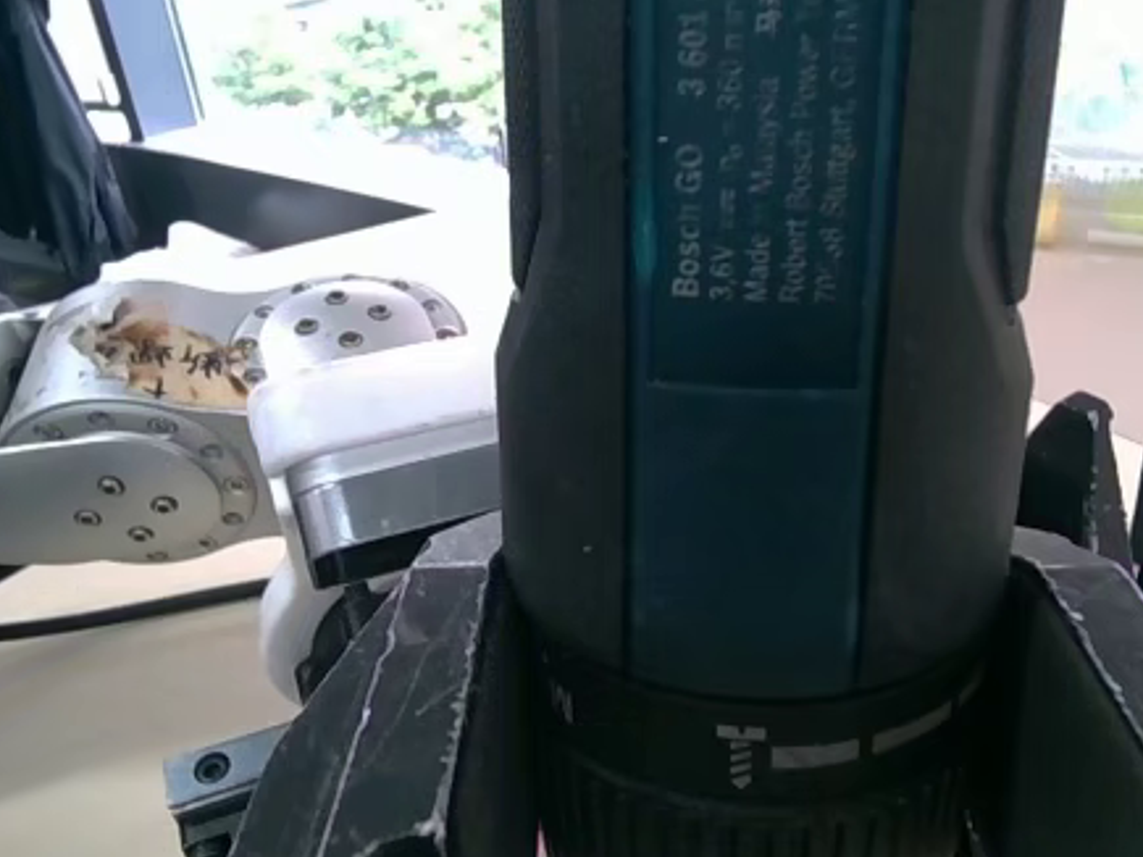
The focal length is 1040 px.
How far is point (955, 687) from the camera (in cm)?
7.4
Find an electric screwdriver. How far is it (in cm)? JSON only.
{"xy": [781, 9], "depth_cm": 5.8}
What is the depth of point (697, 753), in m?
0.071
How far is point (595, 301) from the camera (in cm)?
6.4
